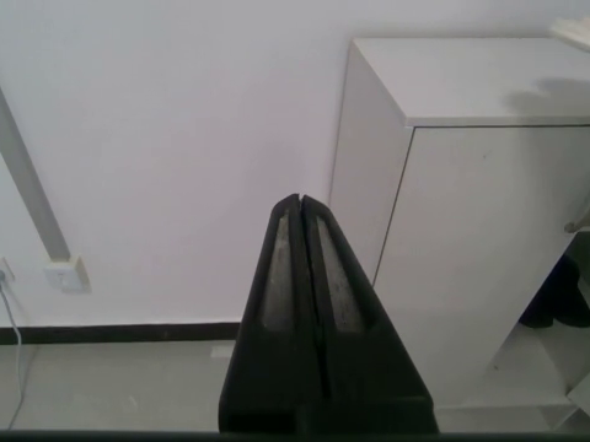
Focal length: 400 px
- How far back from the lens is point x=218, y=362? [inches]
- about 44.0 in
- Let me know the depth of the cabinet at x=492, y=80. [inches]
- about 20.8 in
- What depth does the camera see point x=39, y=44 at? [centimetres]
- about 63.0 cm
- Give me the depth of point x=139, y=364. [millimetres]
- about 1106 mm
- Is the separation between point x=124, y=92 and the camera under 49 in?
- yep
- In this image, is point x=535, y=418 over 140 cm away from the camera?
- nope
